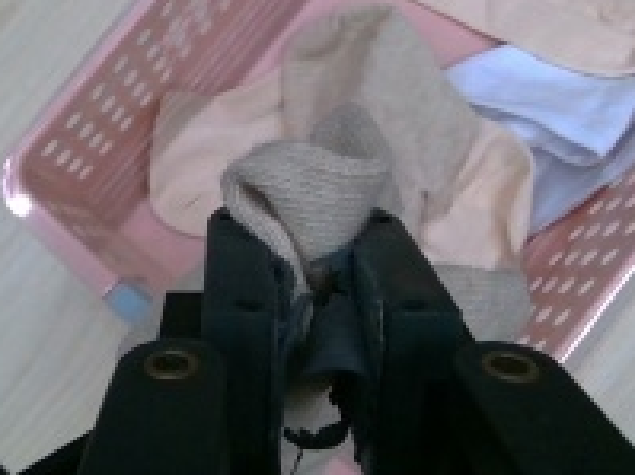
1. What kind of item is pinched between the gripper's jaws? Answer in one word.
Sock
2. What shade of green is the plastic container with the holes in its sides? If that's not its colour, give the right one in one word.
Pink
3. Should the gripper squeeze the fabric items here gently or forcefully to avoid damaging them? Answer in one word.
Gently
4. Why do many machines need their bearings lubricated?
Lubrication reduces friction and wear between the moving parts.
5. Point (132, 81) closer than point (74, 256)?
No.
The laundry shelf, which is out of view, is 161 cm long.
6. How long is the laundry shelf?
The laundry shelf is 161 cm long.
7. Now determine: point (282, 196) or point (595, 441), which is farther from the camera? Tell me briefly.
Probably point (282, 196).
